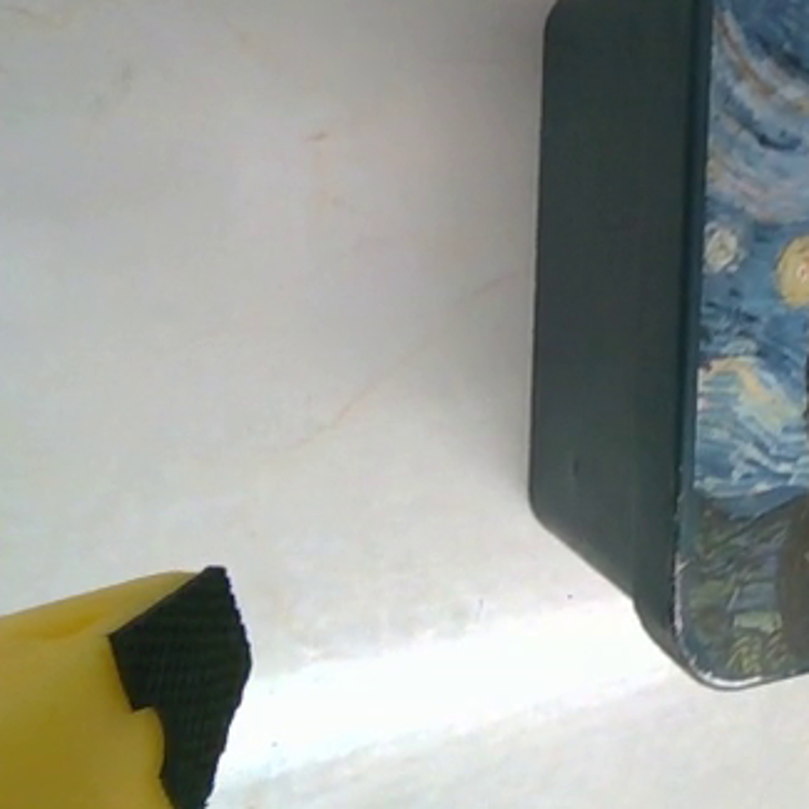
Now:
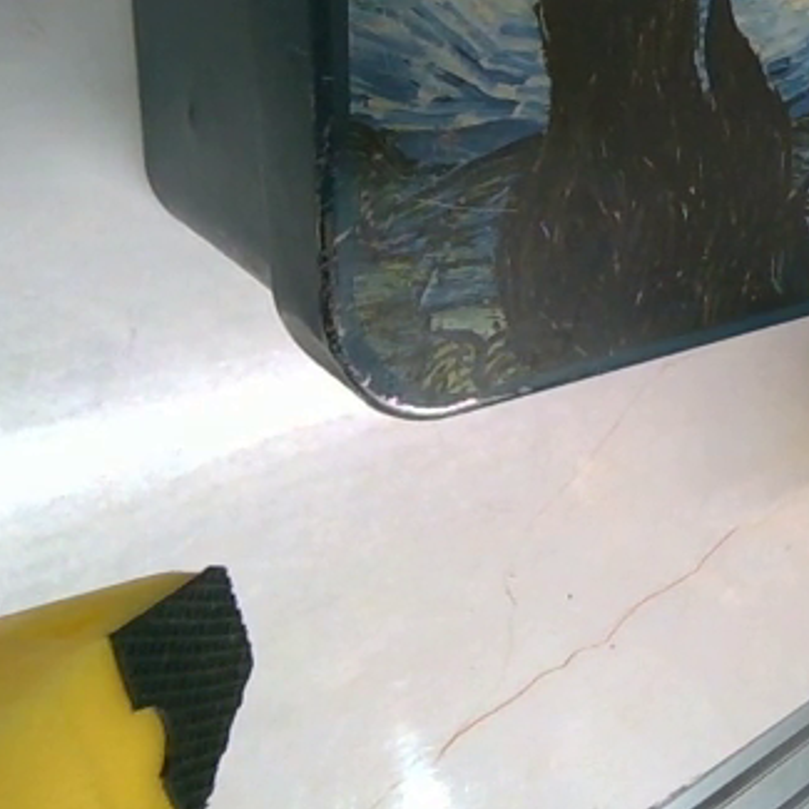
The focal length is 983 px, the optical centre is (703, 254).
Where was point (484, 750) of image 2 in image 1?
out of view
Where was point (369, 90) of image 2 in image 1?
[705, 473]
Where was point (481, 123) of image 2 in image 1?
[769, 489]
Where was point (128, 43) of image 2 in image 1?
[524, 407]
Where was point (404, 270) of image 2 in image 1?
[719, 586]
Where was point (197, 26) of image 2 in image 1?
[587, 412]
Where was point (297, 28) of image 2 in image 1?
[665, 435]
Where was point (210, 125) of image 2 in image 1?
[590, 476]
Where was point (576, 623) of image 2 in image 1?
out of view
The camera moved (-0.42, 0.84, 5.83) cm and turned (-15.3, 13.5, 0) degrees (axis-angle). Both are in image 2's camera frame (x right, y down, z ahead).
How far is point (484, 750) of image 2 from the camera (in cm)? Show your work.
In image 1: out of view, so can't triangulate
Depth ≈ 23.4 cm
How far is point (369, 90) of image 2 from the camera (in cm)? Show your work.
In image 1: (705, 473)
Lens distortion: small
Without the rotation = (705, 473) rotated by (15.3, -13.5, 0) degrees = (470, 208)
Parallax in y = 208 - 90 = 118 px
Pixels from centre = 208 - 254 = -46 px
Depth = (focal length · move down - pixels from centre · move ahead) / parallax = (983 · 0.84 - (-46) · 5.83) / 118 = (825.72 - (-268.18)) / 118 = 1093.9 / 118 = 9.3 cm
